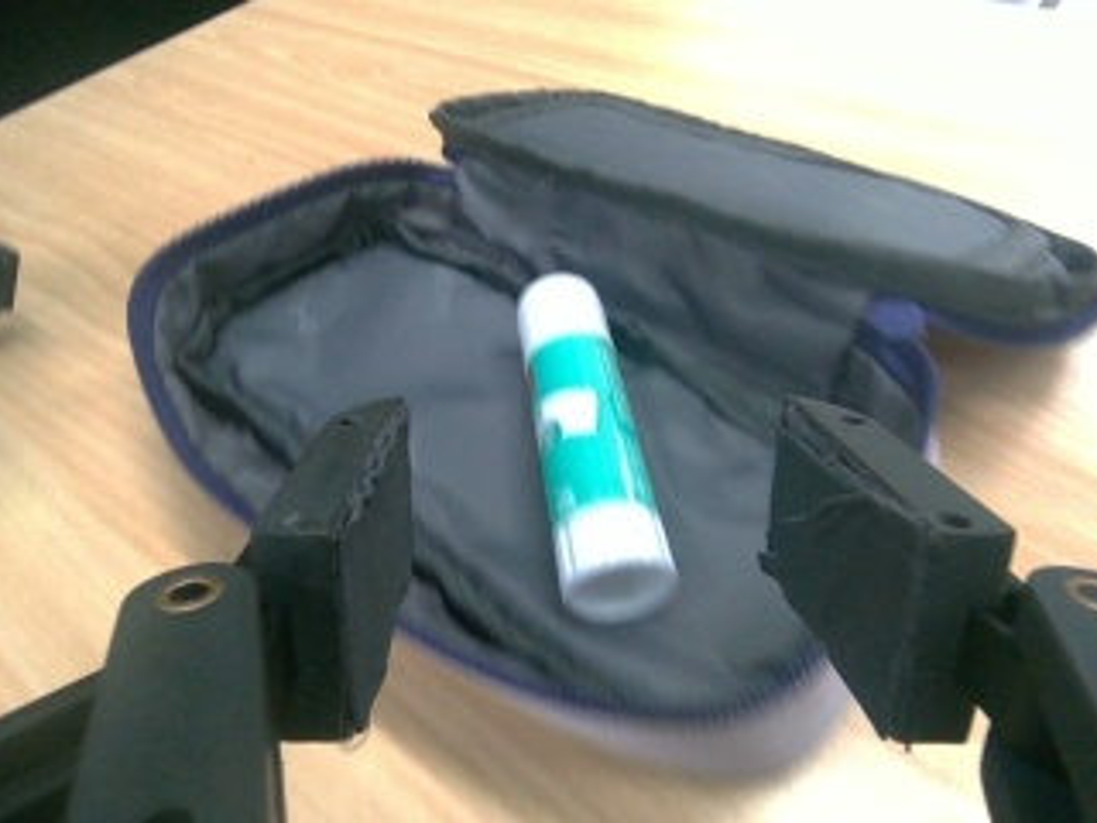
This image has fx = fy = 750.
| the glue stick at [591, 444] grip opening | 1 in |
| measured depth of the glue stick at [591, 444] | 7 in |
